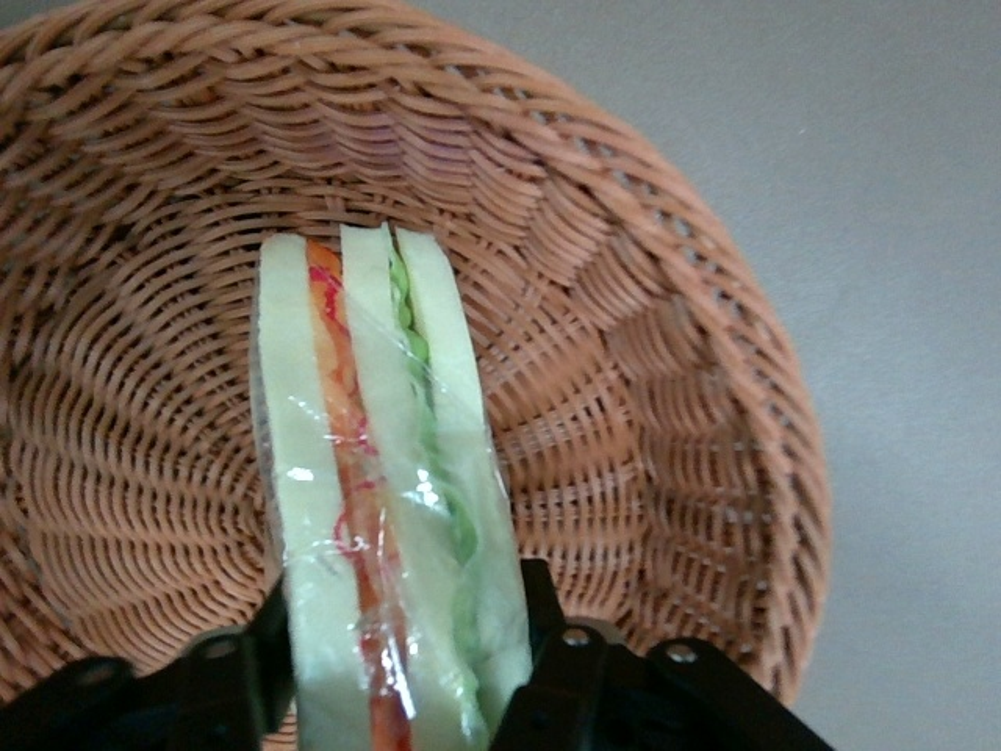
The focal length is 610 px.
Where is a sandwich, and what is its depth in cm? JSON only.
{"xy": [391, 520], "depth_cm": 12.6}
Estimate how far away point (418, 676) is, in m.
0.118
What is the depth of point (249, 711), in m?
0.091
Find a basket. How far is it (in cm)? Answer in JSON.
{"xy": [175, 132], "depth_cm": 15.8}
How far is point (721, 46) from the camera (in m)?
0.180
